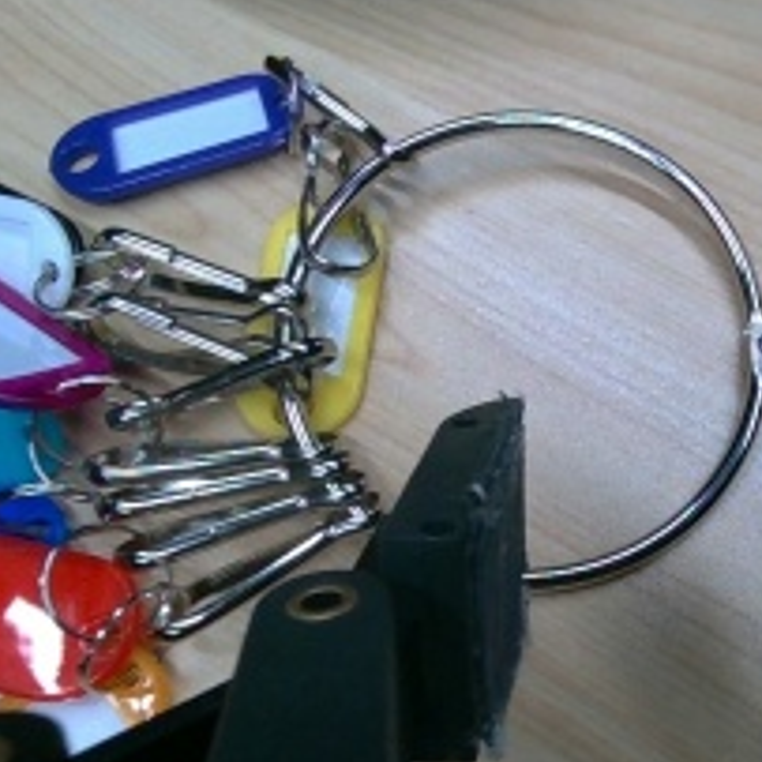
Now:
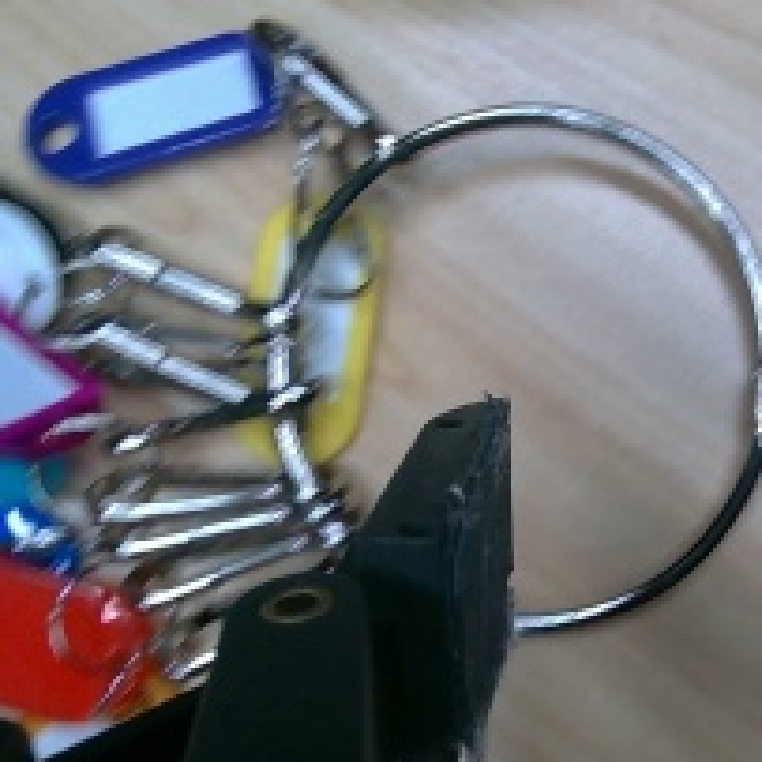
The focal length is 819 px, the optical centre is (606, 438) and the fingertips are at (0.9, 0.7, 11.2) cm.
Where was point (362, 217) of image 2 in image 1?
[365, 213]
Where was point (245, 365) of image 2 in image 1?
[250, 341]
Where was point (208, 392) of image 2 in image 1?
[213, 357]
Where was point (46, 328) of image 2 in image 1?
[59, 307]
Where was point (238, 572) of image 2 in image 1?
[238, 530]
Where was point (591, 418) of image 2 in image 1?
[589, 385]
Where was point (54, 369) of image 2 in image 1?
[64, 339]
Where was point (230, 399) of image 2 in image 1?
[235, 361]
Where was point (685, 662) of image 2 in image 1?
[694, 617]
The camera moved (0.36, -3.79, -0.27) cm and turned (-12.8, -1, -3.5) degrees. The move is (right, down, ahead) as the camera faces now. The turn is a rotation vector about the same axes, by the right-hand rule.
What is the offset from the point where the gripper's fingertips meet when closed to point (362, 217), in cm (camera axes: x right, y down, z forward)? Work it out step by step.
Same point in image 1: (365, 213)
Lens distortion: small
With the camera's turn undone = (365, 213) rotated by (12.8, 1, 3.5) degrees = (380, -14)
Shift in y = -14 - 217 = -231 px
Pixels from centre = -14 - 438 = -452 px
Depth = (focal length × move down - pixels from centre × move ahead) / shift = (819 × (-3.79) - (-452) × (-0.27)) / (-231) = (-3104.01 - 122.04) / (-231) = -3226.05 / (-231) = 14.0 cm
Right of the camera = (x - centre x) × depth / focal length = (362 - 606) × 14.0 / 819 = -4.2 cm
Down from the camera = (y - centre y) × depth / focal length = (217 - 438) × 14.0 / 819 = -3.8 cm
From the fingertips = (right, down, depth) - fingertips = (-4.2, -3.8, 14.0) - (0.9, 0.7, 11.2) = (-5.1, -4.5, 2.8) cm
Would closing now pinch that exact spot? no
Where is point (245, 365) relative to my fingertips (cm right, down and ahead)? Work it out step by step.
Same point in image 1: (250, 341)
Lens distortion: small
With the camera's turn undone = (250, 341) rotated by (12.8, 1, 3.5) degrees = (260, 126)
Shift in y = 126 - 365 = -239 px
Pixels from centre = 126 - 438 = -312 px
Depth = (focal length × move down - pixels from centre × move ahead) / shift = (819 × (-3.79) - (-312) × (-0.27)) / (-239) = (-3104.01 - 84.24) / (-239) = -3188.25 / (-239) = 13.3 cm
Right of the camera = (x - centre x) × depth / focal length = (245 - 606) × 13.3 / 819 = -5.9 cm
Down from the camera = (y - centre y) × depth / focal length = (365 - 438) × 13.3 / 819 = -1.2 cm
From the fingertips = (right, down, depth) - fingertips = (-5.9, -1.2, 13.3) - (0.9, 0.7, 11.2) = (-6.8, -1.9, 2.1) cm
Would closing now pinch that exact spot? no
